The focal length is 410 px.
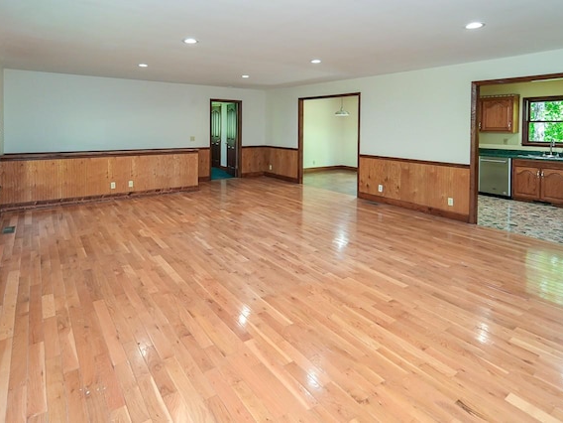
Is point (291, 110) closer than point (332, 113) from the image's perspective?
Yes

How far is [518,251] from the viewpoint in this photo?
15.1ft

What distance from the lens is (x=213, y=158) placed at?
12809mm

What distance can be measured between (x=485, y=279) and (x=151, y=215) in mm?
4630

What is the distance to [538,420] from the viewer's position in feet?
6.26

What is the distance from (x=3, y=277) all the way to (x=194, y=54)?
3540mm

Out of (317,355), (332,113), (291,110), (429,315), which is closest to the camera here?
(317,355)

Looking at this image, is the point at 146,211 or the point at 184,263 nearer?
the point at 184,263

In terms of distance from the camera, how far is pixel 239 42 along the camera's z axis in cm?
466

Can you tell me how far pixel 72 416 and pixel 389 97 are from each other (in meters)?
6.73

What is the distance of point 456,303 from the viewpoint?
3.21 metres

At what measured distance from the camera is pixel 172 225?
5631 millimetres

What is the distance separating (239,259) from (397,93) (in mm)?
4480

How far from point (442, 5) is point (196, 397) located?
3.33m

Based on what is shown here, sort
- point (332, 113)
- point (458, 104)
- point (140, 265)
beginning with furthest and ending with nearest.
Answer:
point (332, 113) > point (458, 104) > point (140, 265)

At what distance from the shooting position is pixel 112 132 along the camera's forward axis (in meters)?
8.48

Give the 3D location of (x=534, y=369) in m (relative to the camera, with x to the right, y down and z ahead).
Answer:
(1.42, 0.89, 2.32)

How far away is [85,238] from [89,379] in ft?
10.3

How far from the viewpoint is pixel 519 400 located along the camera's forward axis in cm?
205

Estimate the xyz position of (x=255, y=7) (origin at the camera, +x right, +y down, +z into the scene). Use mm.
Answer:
(-216, -1666, 3327)

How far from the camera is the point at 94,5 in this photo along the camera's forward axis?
3.34 meters

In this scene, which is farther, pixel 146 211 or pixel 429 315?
pixel 146 211

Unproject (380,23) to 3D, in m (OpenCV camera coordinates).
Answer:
(0.92, -1.75, 3.80)
